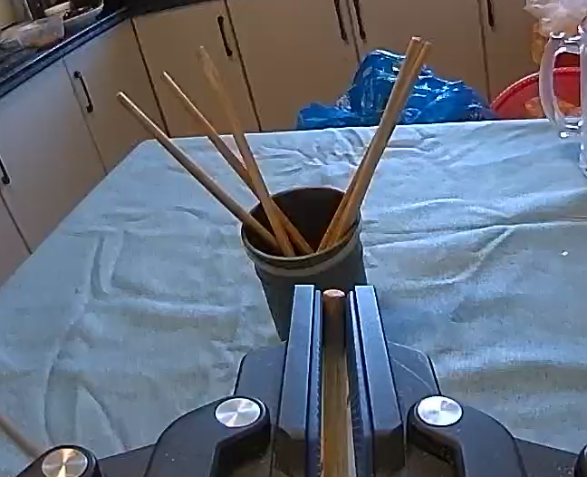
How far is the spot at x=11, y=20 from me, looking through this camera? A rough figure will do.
174 centimeters
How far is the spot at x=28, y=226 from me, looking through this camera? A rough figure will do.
132 centimeters
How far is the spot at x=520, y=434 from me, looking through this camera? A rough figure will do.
31 centimeters
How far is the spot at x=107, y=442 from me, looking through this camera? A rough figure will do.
38 centimeters
